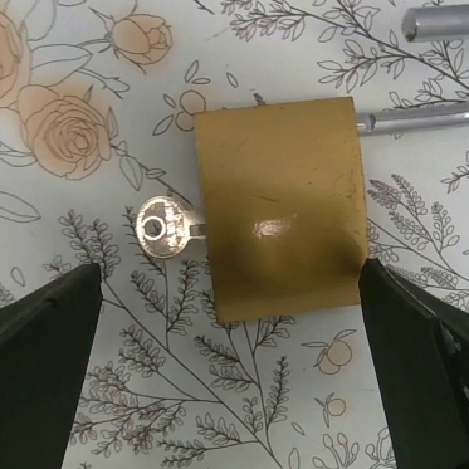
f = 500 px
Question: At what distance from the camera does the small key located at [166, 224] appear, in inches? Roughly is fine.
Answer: 6

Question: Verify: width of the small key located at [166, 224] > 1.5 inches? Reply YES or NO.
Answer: NO.

